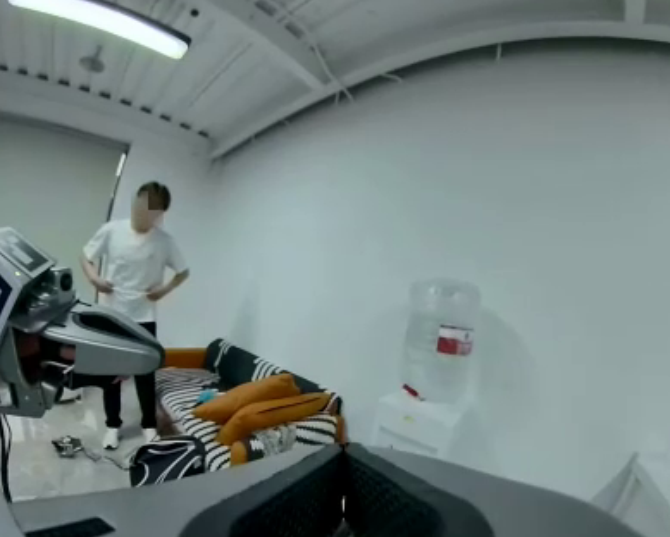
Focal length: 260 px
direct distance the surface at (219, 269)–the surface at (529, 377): 106 in
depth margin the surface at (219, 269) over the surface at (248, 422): 65 in
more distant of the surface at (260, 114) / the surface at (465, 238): the surface at (260, 114)
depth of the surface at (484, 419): 34 in
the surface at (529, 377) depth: 32 in
